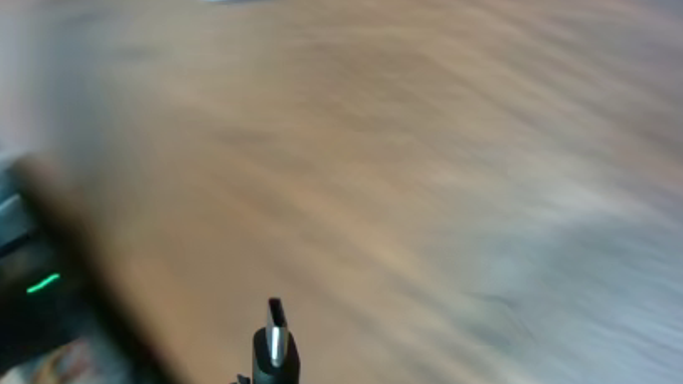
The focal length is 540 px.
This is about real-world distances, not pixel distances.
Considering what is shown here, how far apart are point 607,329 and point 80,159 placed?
28.6cm

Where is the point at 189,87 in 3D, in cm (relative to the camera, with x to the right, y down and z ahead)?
(-5.6, -3.8, 19.6)

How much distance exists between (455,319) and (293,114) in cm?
7.3

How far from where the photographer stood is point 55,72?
0.941ft

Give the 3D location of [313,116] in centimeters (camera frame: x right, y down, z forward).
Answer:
(-0.8, -2.1, 15.5)

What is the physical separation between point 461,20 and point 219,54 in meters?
0.089

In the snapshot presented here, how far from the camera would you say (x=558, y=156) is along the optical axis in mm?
110

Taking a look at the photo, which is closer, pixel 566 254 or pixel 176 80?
pixel 566 254

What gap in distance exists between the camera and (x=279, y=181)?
0.176m

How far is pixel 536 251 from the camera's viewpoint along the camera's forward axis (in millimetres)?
120

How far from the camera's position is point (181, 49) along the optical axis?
191mm

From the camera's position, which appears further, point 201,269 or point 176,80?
point 201,269

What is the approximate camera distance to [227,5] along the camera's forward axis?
164mm

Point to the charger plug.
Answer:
(276,356)

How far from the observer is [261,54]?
6.36 inches

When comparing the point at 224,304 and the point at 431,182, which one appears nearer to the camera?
the point at 431,182

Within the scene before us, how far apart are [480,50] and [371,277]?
0.242 ft

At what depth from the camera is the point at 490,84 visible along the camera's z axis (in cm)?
11.5
